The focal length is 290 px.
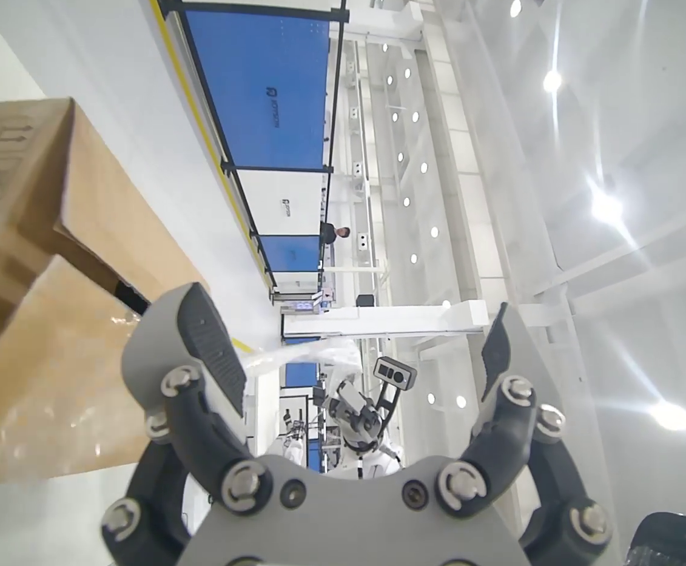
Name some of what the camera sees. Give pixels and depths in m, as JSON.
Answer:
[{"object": "box", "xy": [50, 333], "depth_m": 0.158}]

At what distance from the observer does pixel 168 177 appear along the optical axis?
1937 mm

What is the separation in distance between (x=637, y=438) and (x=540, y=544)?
5.540 m

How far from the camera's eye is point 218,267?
2850mm

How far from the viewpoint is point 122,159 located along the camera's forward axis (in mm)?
1471

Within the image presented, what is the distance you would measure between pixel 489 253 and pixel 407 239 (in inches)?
94.33

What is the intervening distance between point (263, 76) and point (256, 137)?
1.917 feet

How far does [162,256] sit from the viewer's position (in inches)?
11.62

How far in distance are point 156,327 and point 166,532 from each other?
0.053m

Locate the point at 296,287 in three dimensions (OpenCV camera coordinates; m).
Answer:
(-0.878, 0.080, 5.577)

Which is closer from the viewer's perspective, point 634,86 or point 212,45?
point 212,45

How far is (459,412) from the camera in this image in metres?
5.865

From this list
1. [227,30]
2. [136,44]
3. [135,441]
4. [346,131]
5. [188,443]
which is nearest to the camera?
[188,443]

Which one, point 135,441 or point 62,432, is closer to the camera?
point 62,432

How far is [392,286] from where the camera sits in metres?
7.511

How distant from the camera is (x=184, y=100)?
2118 mm

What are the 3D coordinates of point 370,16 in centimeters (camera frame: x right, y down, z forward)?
(57.5, -584.8, 616.7)

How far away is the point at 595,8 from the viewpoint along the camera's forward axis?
3.416 m
